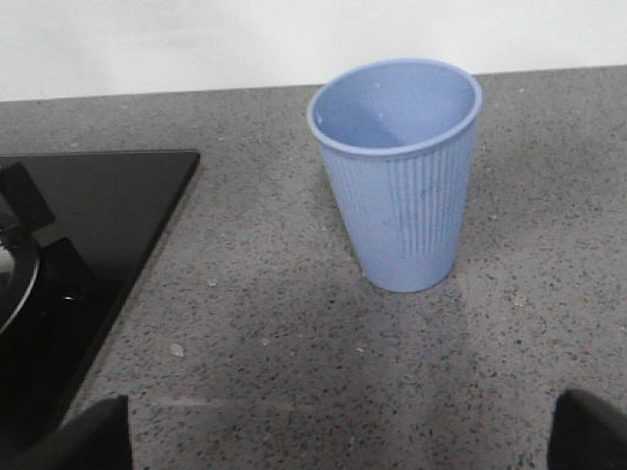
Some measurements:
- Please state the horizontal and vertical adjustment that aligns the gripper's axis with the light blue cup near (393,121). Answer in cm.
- To center the light blue cup near (393,121) on the tool axis, the gripper moves 2.8 centimeters to the right and 3.8 centimeters up.
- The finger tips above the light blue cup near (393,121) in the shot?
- No.
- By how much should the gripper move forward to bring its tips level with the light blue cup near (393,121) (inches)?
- Looks like 9.0 inches.
